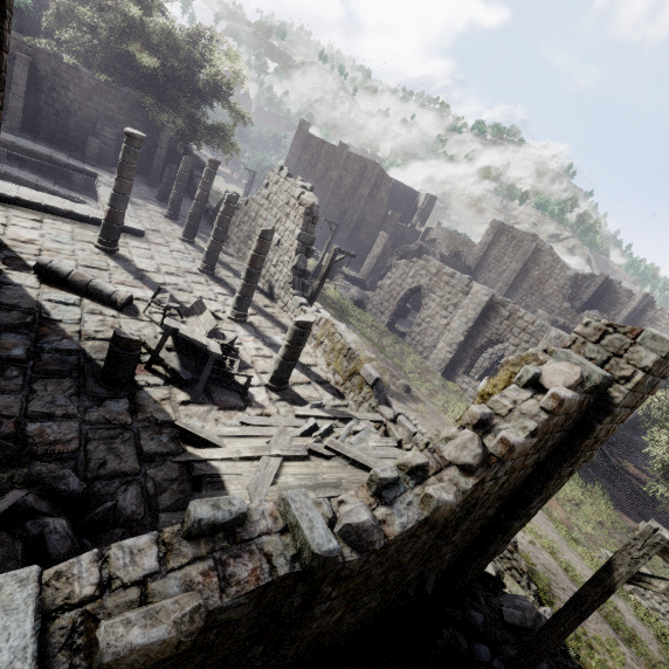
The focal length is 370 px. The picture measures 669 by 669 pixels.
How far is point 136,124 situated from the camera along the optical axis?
24.9 meters

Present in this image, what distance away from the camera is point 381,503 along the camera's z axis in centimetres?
490

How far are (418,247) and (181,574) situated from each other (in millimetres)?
36754

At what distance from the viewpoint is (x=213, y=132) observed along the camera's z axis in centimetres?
2941

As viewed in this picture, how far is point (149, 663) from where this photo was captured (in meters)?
3.07

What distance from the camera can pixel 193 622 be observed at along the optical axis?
123 inches

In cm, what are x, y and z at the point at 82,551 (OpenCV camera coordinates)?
(-308, 266, 480)

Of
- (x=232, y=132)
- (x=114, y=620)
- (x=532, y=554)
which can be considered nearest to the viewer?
(x=114, y=620)

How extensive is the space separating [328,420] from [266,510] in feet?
17.5

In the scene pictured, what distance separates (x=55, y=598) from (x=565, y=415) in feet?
21.3

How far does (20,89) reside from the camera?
64.6 feet

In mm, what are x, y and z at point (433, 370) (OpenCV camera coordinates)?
(6222, 2207, 23169)

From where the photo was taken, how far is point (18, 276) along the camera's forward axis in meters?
9.60

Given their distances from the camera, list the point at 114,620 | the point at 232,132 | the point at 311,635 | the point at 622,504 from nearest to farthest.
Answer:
the point at 114,620 < the point at 311,635 < the point at 622,504 < the point at 232,132

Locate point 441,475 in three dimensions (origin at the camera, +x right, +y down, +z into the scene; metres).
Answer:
(1.52, 1.99, 5.27)

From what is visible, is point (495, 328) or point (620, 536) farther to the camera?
point (495, 328)

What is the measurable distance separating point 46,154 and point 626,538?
3186 cm

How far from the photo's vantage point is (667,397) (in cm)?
1666

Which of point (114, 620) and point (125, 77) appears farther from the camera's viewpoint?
point (125, 77)

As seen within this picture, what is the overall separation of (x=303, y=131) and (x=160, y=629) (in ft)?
155

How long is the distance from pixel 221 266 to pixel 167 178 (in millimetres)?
9225

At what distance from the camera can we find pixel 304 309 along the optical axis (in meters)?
14.2

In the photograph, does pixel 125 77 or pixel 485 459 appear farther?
pixel 125 77
